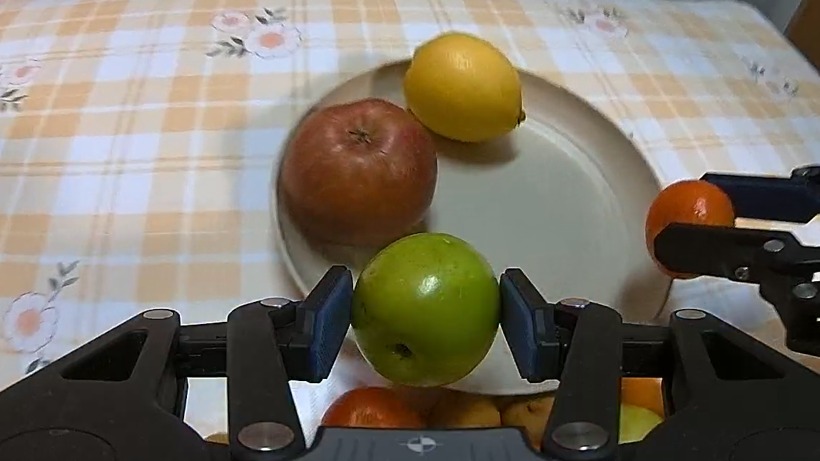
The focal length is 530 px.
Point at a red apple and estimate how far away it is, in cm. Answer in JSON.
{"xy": [358, 170], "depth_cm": 20.6}
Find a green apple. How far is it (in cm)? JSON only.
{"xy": [425, 308], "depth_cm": 13.2}
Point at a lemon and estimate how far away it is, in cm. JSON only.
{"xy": [462, 85], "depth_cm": 26.4}
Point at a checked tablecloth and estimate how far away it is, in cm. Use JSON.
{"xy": [99, 126], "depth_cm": 26.8}
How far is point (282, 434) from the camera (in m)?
0.062
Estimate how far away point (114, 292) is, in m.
0.206
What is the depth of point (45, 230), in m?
0.217
